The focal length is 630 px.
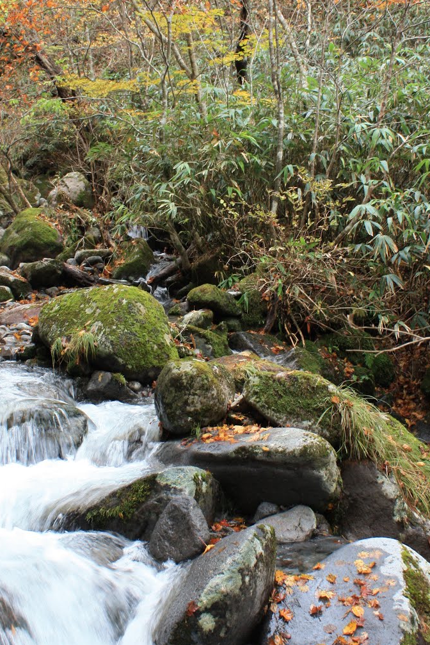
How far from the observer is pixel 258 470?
4.73 metres

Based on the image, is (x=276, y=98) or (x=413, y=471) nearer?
(x=413, y=471)

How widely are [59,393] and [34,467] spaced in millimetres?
1230

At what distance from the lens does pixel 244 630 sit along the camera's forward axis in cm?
368

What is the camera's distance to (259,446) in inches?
185

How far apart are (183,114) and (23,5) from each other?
4.96 m

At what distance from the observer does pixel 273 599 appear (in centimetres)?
383

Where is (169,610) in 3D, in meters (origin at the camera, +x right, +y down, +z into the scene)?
(-0.27, 1.68, 3.71)

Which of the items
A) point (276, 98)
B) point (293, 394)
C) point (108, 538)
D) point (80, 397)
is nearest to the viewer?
point (108, 538)

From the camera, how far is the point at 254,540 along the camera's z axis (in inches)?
148

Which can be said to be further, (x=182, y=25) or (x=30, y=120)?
(x=30, y=120)

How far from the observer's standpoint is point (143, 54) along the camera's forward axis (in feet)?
36.5

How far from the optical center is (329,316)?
7.29 m

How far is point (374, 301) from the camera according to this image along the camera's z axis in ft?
22.5

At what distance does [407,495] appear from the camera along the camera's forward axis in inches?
194

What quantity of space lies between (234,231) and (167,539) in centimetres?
472

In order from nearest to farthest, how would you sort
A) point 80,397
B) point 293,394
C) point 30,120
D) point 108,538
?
point 108,538 < point 293,394 < point 80,397 < point 30,120

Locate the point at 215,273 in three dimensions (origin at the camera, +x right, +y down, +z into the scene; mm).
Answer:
(3, -682, 8719)

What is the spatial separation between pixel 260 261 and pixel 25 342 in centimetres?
301

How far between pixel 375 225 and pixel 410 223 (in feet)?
1.12

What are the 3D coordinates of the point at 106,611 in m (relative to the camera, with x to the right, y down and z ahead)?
(-0.68, 1.80, 3.94)

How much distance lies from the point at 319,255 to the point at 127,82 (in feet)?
18.4

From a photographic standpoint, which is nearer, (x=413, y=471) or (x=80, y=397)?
(x=413, y=471)
